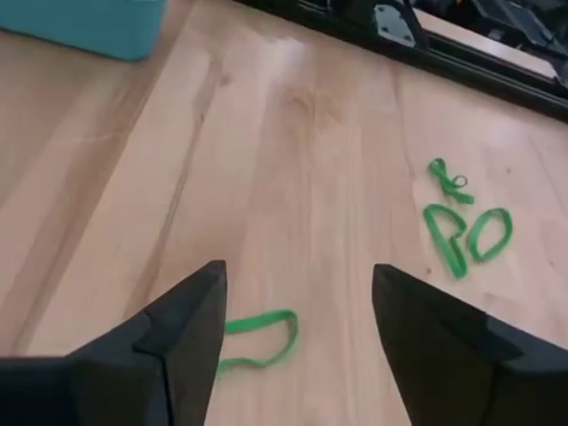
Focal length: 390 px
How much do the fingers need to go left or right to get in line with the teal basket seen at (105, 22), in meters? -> 0.131 meters left
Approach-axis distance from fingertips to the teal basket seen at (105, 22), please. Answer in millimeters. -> 224 millimeters
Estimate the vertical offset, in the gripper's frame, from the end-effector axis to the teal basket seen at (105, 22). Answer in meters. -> 0.086 meters up
